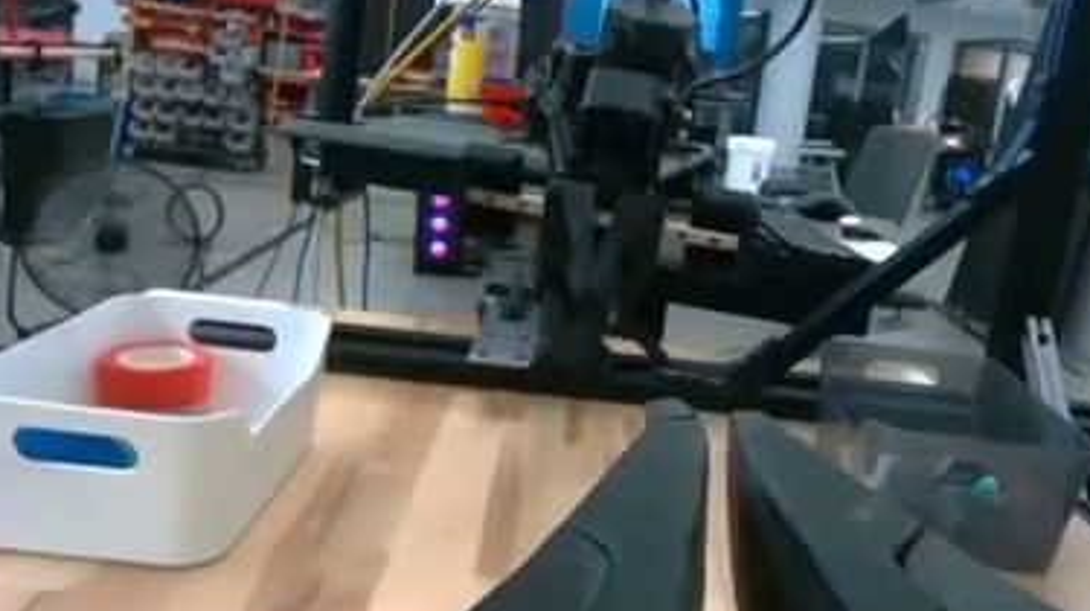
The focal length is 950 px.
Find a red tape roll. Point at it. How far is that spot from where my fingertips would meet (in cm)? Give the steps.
Where the fingertips would meet: at (717, 449), depth ≈ 11.0 cm
Red tape roll: at (152, 376), depth ≈ 44.2 cm
Forward = object depth - fingertip depth = 44.2 - 11.0 = 33.2 cm
Right of the fingertips ≈ -23.6 cm
Down from the fingertips ≈ 2.4 cm
Total distance = √(forward² + right² + down²) = √(33.2² + (-23.6)² + 2.4²) = 40.8 cm
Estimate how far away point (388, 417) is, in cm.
50.7
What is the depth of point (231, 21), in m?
3.426
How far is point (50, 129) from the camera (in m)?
3.034
